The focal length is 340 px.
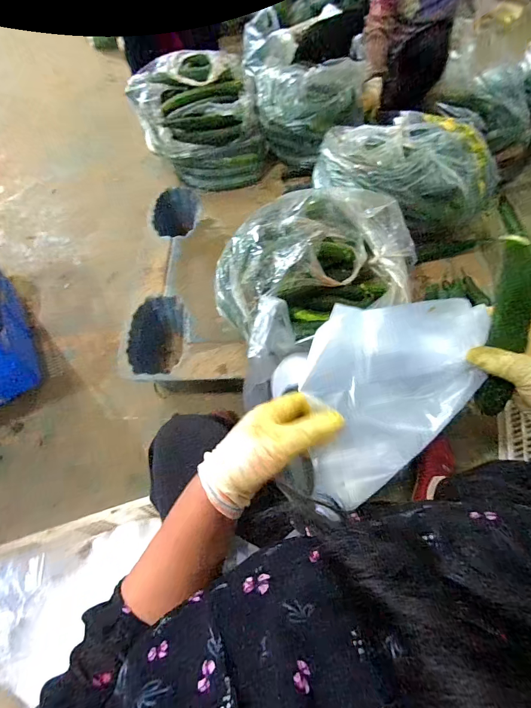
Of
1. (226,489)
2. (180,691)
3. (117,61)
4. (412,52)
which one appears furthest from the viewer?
(117,61)

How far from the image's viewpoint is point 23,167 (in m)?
1.488

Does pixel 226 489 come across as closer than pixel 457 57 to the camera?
Yes

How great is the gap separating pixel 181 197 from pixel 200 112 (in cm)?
25.2

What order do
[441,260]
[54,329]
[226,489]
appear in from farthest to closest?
[54,329] > [441,260] > [226,489]

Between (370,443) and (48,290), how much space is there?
46.08 inches

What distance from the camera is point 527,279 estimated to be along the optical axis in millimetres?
297

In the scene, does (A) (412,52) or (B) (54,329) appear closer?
(B) (54,329)

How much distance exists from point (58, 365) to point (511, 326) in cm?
106.9

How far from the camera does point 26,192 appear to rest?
129.7cm

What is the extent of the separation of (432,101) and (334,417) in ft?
5.114

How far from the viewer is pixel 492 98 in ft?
4.256

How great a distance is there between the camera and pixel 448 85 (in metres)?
1.238

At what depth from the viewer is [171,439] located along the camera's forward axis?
17.54 inches

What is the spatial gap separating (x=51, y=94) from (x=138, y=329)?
192.6 cm

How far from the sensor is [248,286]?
0.748 meters

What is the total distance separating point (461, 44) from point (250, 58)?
38.30 inches

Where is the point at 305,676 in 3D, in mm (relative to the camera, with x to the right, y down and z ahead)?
(20, 157, 166)

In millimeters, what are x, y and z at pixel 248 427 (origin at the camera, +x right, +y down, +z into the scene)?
(-16, 67, 312)

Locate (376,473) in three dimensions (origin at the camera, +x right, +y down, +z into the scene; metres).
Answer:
(0.110, 0.119, 0.338)

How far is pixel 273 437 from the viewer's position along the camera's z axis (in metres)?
0.296

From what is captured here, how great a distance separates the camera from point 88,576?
63.9cm

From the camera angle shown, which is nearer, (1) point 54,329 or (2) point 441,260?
(2) point 441,260
